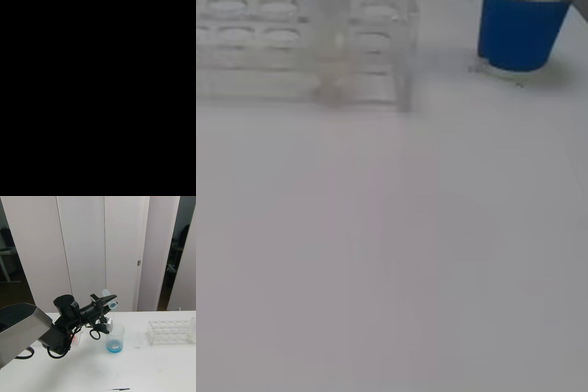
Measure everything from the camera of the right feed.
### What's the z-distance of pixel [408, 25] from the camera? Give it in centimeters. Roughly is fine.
~47cm.

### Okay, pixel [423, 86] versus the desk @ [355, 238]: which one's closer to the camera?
The desk @ [355, 238].

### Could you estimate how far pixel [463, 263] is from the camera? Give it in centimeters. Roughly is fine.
~36cm.

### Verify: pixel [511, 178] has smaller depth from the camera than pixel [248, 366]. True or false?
False.

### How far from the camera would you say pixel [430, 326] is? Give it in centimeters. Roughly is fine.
~32cm.

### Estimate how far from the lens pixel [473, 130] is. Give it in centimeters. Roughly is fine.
~47cm.

